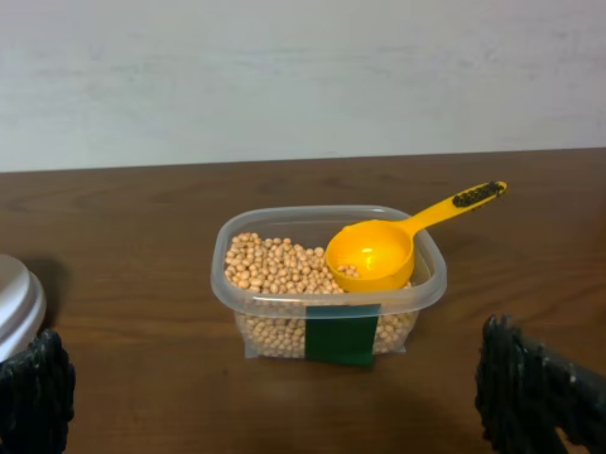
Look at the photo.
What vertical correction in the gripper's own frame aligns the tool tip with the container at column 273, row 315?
Down: 84 mm.
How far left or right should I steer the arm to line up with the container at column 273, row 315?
Right: 4 mm.
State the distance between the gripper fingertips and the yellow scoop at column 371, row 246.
Roughly 249 mm.
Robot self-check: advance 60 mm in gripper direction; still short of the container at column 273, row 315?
Yes.
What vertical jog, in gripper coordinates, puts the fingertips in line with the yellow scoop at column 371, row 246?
Down: 80 mm.
